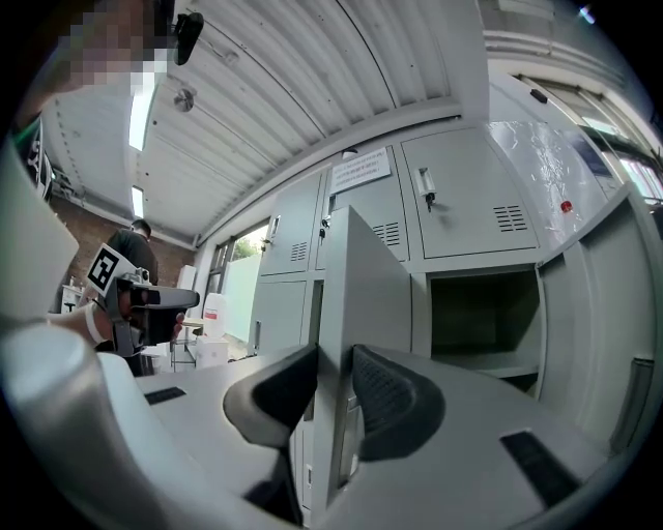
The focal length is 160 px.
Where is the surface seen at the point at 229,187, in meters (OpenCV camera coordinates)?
(-1.621, -1.261, 2.018)

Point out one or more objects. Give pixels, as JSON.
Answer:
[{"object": "door", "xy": [357, 281]}]

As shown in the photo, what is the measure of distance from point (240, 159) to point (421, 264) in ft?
7.454

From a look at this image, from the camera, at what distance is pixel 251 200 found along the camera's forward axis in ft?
6.728

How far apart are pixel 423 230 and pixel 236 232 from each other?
132.85 inches

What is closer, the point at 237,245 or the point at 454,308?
the point at 454,308

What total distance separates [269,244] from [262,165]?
1700 millimetres

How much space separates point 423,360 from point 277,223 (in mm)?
703

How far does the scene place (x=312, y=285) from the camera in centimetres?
45.0

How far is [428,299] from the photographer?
0.934 ft

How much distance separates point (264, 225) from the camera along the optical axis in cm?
238.3

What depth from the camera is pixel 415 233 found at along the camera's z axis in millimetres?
329

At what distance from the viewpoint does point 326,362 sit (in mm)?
102

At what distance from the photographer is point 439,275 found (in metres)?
0.287

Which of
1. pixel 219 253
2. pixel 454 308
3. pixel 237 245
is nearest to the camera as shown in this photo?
pixel 454 308

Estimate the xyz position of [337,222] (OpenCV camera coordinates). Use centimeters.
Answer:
(0.3, -3.9, 12.6)

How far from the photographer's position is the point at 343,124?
118.4 centimetres

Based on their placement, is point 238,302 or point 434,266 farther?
point 238,302
